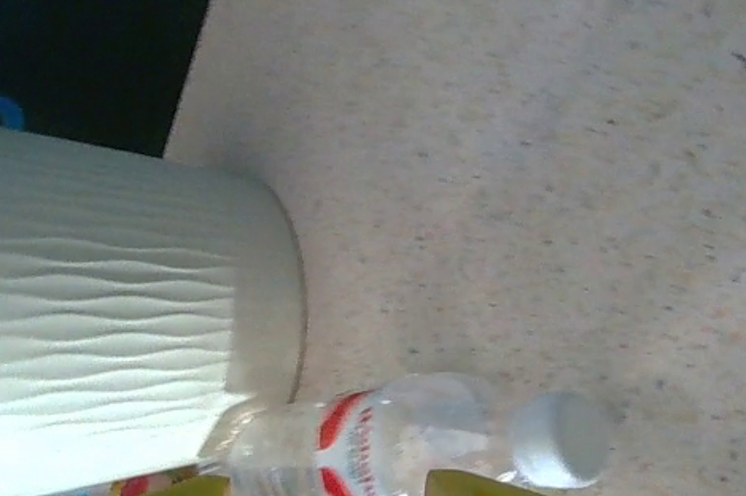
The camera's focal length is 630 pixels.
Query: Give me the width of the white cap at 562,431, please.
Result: 3.2 cm
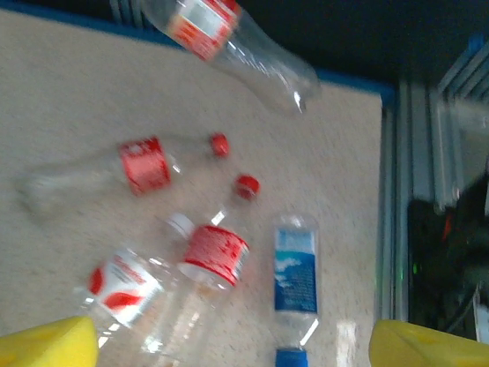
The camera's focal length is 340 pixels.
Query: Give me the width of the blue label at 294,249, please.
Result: 4.0 cm
